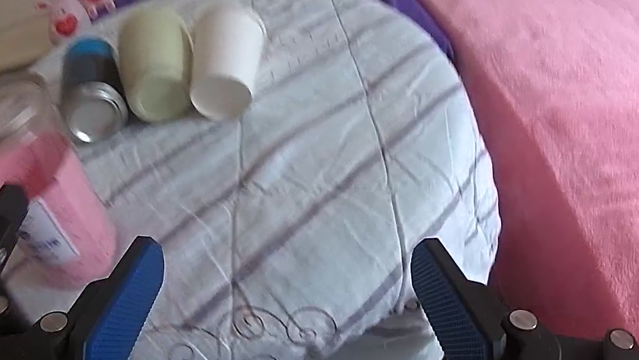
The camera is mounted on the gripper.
To bring the blue-and-black flask to the white cup near 226,66, is the motion to the right or to the left in the image?

right

Camera stays still; the pale green cup near 153,66 moves. Right or left to be horizontally centred?

right

Is the measured width of the white cup near 226,66 below 10cm? Yes or no?

yes

